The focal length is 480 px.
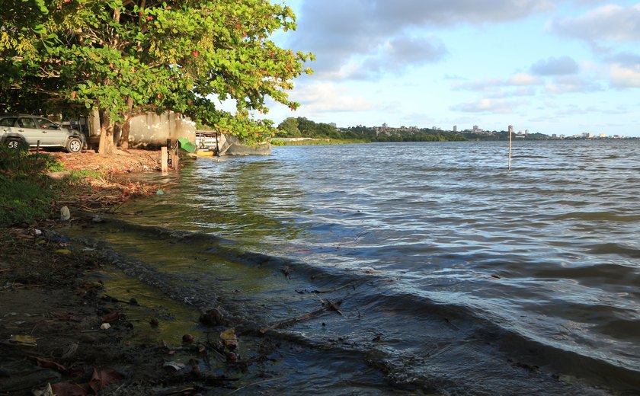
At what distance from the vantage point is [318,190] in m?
17.9

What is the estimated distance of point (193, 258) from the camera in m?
7.22

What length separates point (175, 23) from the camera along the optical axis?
16.2m

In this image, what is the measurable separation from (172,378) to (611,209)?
11497 mm

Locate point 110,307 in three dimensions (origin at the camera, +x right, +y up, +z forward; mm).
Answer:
(-2044, -1069, 4719)

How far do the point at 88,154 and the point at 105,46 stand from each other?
24.5 feet

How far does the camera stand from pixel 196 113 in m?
23.3

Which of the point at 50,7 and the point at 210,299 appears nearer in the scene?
the point at 210,299

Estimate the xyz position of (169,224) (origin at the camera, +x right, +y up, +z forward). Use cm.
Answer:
(-310, -54, 995)

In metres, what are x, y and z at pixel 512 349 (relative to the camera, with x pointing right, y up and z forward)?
(1.62, -1.28, 4.07)

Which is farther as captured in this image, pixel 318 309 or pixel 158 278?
pixel 158 278

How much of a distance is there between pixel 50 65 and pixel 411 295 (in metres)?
19.2

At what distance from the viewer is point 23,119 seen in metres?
23.5

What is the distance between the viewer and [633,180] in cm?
1828

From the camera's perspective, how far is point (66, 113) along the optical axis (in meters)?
24.9

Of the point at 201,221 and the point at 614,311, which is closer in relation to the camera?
the point at 614,311

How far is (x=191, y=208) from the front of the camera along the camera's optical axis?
12.6 m

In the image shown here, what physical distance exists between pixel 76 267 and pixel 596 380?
5.80 m

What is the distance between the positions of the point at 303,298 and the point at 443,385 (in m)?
2.26

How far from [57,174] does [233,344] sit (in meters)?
12.8

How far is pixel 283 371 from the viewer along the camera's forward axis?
3.56 metres

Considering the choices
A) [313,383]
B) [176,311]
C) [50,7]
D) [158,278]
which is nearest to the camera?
[313,383]

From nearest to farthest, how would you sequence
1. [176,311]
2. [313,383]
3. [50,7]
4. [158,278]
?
1. [313,383]
2. [176,311]
3. [158,278]
4. [50,7]
